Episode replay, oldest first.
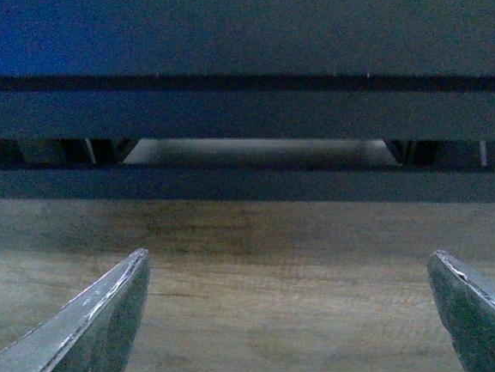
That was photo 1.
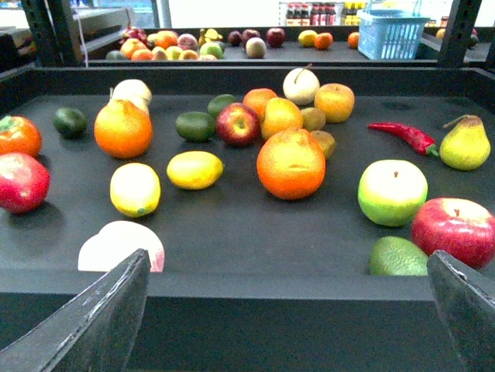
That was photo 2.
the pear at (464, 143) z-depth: 54 cm.
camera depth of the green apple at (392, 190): 40 cm.
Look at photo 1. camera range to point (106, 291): 8 cm.
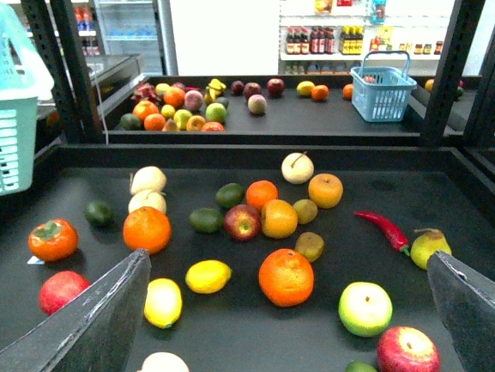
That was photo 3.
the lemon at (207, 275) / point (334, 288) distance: 24 cm.
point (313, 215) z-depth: 82 cm.
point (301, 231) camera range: 80 cm.
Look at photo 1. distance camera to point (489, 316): 7 cm.
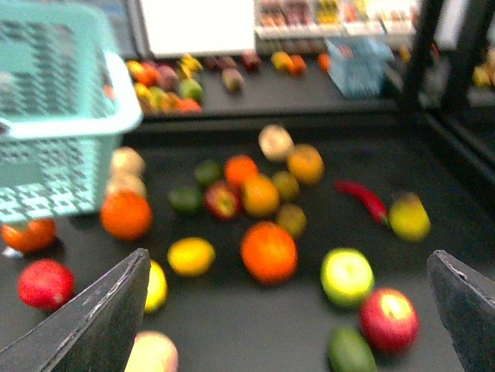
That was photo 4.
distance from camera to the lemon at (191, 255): 62 cm.
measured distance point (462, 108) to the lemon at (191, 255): 99 cm.
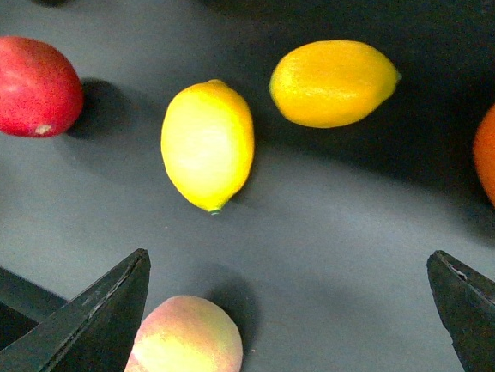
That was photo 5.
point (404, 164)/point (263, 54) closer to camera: Point (404, 164).
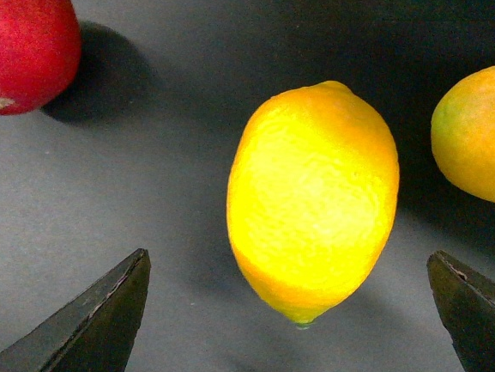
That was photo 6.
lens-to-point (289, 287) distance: 11 cm.
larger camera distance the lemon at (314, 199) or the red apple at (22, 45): The red apple.
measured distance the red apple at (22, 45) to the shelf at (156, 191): 8 cm.
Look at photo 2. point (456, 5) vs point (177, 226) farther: Point (456, 5).
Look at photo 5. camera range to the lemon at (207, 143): 22 cm.
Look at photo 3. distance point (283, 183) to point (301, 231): 23 cm.
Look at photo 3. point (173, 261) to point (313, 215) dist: 34 cm.
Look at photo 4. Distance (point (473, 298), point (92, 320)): 9 cm.
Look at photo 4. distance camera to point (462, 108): 107 cm.
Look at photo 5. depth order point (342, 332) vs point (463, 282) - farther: Point (342, 332).
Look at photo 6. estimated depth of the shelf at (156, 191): 18 cm.
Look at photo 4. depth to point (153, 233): 74 cm.
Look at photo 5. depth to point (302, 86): 21 cm.
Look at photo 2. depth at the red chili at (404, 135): 66 cm.
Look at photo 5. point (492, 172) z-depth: 18 cm.
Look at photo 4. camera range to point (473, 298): 8 cm.
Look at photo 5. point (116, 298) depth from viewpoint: 8 cm.
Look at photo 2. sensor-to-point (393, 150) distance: 62 cm.
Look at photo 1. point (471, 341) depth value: 8 cm.
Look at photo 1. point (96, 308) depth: 7 cm.
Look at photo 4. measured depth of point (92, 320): 7 cm.
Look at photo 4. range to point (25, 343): 6 cm.
